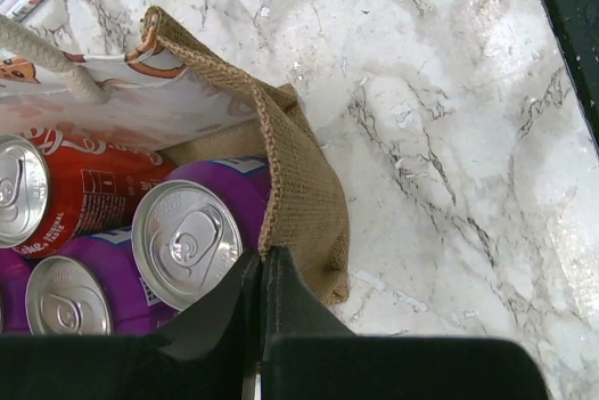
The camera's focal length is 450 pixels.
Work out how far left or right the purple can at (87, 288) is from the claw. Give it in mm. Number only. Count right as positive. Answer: -79
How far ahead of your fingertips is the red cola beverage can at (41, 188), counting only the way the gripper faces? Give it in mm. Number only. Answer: 54
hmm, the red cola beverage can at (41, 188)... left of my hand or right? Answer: left
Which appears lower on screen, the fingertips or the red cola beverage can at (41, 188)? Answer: the fingertips
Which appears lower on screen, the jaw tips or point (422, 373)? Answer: point (422, 373)
